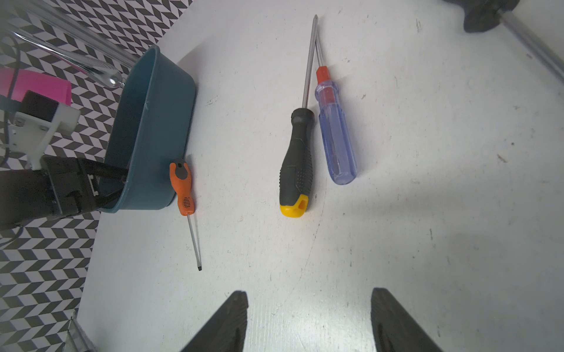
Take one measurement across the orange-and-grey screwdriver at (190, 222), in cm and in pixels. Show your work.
True size ≈ 14.6 cm
Edge pixels: (176, 159), (201, 270)
Size in the image = √((201 − 176)² + (270 − 159)²) = 114 px
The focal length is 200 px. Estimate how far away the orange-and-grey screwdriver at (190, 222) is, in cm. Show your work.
Depth = focal length × true size ÷ size in the image = 200 × 14.6 ÷ 114 = 25.6 cm
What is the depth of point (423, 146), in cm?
12.5
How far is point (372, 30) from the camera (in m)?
0.163
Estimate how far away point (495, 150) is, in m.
0.106
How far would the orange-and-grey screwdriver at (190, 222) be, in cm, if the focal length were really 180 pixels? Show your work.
Depth = focal length × true size ÷ size in the image = 180 × 14.6 ÷ 114 = 23.1 cm
